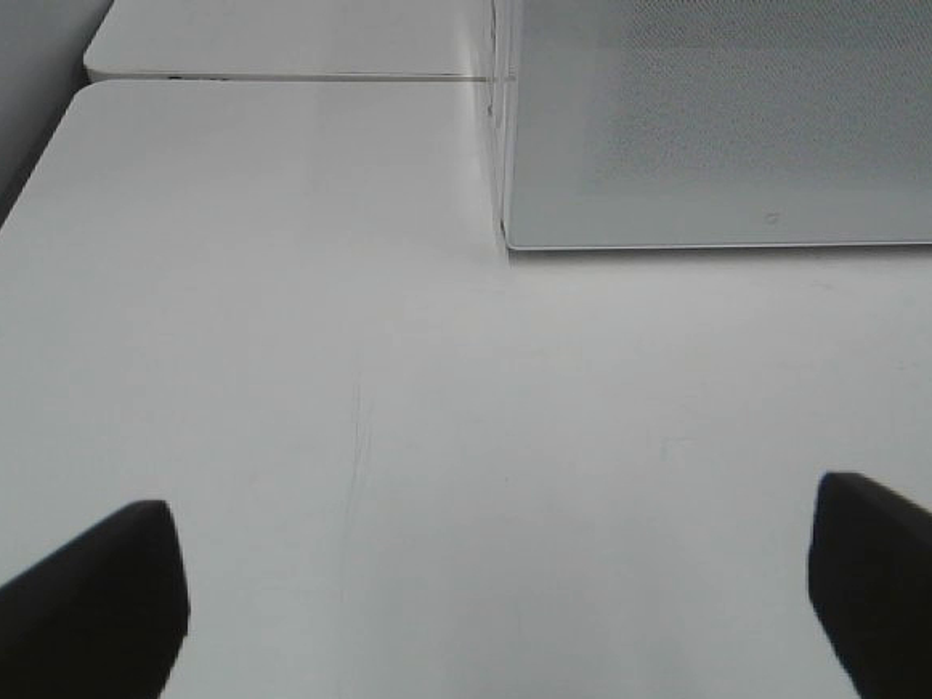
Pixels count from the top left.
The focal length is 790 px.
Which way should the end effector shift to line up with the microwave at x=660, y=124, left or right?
right
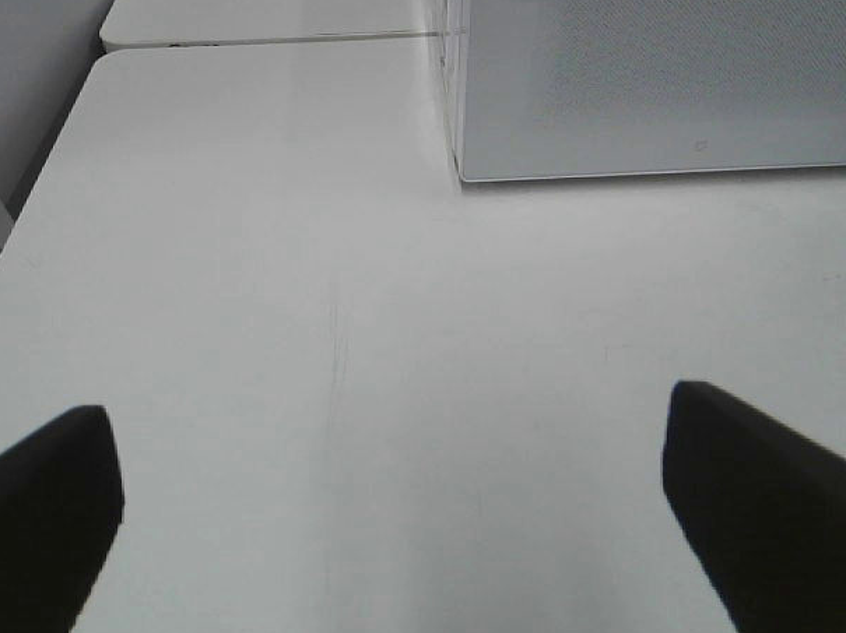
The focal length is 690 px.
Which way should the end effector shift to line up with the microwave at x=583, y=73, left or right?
right
